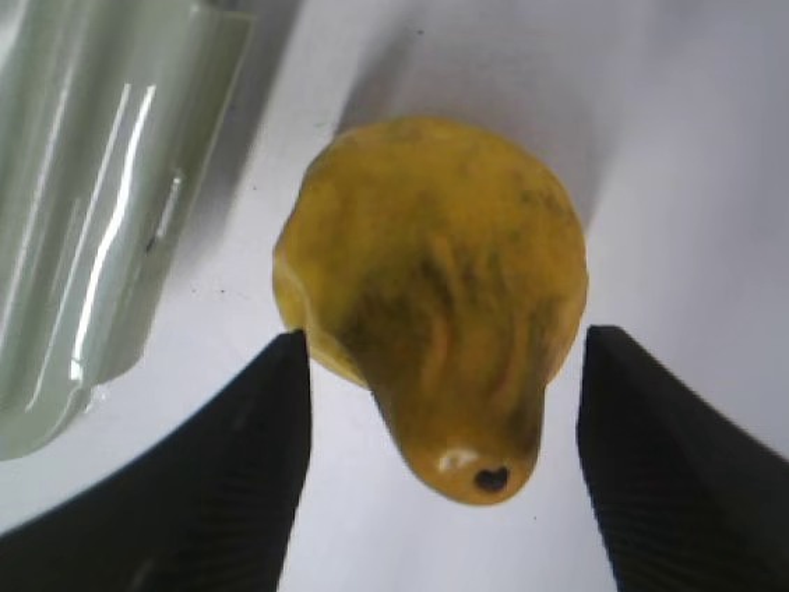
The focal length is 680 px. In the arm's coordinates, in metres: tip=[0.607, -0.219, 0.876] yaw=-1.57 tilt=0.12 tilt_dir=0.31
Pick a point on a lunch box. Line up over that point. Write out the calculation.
Lunch box: pixel (98, 131)
Spot straight below the gripper: (443, 375)
Offset right in the picture ≈ -0.063 m
Offset up in the picture ≈ 0.039 m
Picture right, in the arm's axes = (cos(yaw), sin(yaw)) = (cos(-1.57), sin(-1.57)) = (0.001, -1.000)
Picture up, in the arm's axes = (-sin(yaw), cos(yaw)) = (1.000, 0.001)
Move = offset right * picture right + offset up * picture up = -0.063 * (0.001, -1.000) + 0.039 * (1.000, 0.001) = (0.039, 0.063) m
Target = tip + move = (0.607, -0.219) + (0.039, 0.063) = (0.646, -0.156) m
Length of the move = sqrt(0.039^2 + 0.063^2) = 0.074 m
Lined up before the move (within 0.02 m)? 0.074 >= 0.02, so no
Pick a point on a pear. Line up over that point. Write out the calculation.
Pear: pixel (434, 300)
Spot straight below the gripper: (443, 375)
Offset right in the picture ≈ -0.001 m
Offset up in the picture ≈ 0.011 m
Picture right, in the arm's axes = (cos(yaw), sin(yaw)) = (cos(-1.57), sin(-1.57)) = (0.001, -1.000)
Picture up, in the arm's axes = (-sin(yaw), cos(yaw)) = (1.000, 0.001)
Move = offset right * picture right + offset up * picture up = -0.001 * (0.001, -1.000) + 0.011 * (1.000, 0.001) = (0.011, 0.001) m
Target = tip + move = (0.607, -0.219) + (0.011, 0.001) = (0.618, -0.218) m
Length of the move = sqrt(0.011^2 + 0.001^2) = 0.011 m
Lined up before the move (within 0.02 m)? 0.011 < 0.02, so yes
